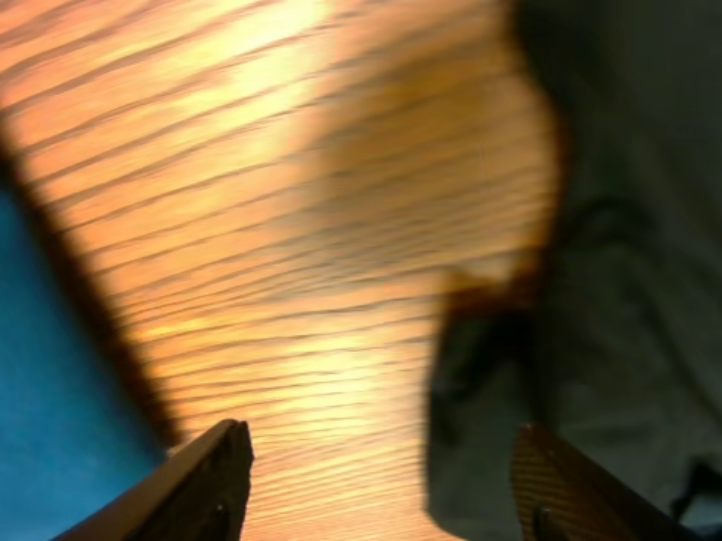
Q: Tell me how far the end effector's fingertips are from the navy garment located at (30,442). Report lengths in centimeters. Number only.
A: 12.8
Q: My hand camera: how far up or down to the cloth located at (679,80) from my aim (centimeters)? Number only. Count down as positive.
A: -6.3
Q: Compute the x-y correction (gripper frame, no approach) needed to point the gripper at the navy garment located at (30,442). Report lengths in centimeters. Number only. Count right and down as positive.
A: [-11.2, 4.4]
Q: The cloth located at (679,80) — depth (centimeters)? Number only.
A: 13.5
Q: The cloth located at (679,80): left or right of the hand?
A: right
